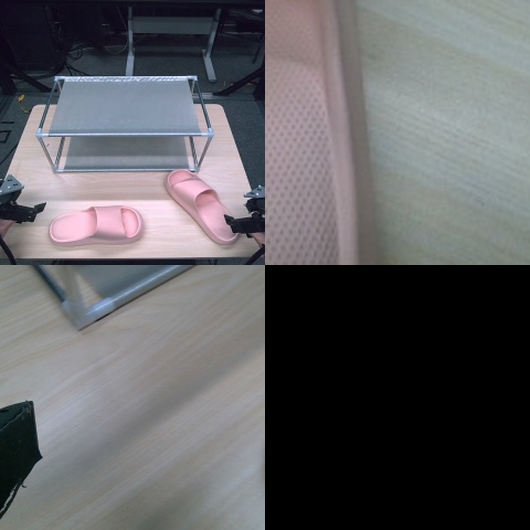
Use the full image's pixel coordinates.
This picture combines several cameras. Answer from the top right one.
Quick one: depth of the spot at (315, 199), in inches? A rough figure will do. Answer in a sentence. From where the picture was taken, the spot at (315, 199) is about 6 inches away.
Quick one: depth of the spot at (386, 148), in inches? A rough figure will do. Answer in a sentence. From where the picture was taken, the spot at (386, 148) is about 7 inches away.
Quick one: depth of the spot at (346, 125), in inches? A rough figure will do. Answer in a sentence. From where the picture was taken, the spot at (346, 125) is about 6 inches away.
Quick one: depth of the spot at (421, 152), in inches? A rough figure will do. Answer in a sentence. From where the picture was taken, the spot at (421, 152) is about 7 inches away.
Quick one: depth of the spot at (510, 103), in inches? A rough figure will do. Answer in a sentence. From where the picture was taken, the spot at (510, 103) is about 7 inches away.
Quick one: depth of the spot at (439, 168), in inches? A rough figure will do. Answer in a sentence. From where the picture was taken, the spot at (439, 168) is about 7 inches away.
